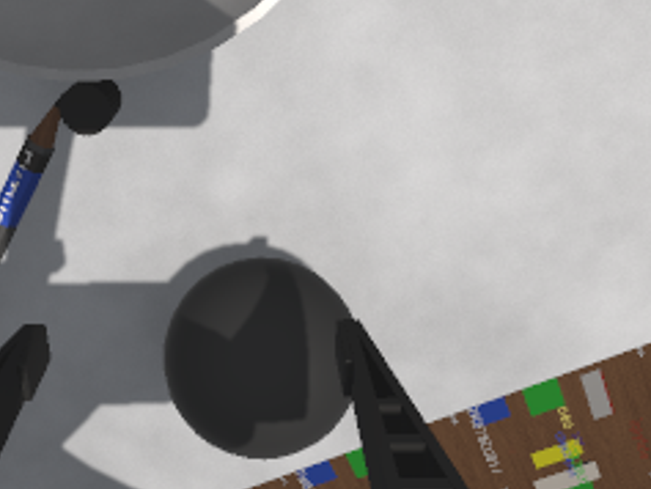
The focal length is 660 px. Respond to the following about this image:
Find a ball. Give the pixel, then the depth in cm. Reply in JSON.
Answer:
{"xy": [256, 358], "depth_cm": 19.1}

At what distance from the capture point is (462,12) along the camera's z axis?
0.217 meters

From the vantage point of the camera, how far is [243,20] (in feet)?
0.563

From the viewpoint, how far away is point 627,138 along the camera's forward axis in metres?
0.243

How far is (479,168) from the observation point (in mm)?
241

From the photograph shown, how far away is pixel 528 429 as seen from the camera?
1425 mm

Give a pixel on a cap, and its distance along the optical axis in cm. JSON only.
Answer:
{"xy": [89, 105], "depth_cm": 19.6}

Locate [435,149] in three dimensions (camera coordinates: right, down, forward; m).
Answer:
(0.037, -0.034, 0.236)

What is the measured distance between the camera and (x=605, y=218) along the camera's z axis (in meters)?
0.255

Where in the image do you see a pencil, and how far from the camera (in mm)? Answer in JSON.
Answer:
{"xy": [4, 221], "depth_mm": 218}

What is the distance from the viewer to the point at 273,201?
237 millimetres

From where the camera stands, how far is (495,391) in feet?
0.929
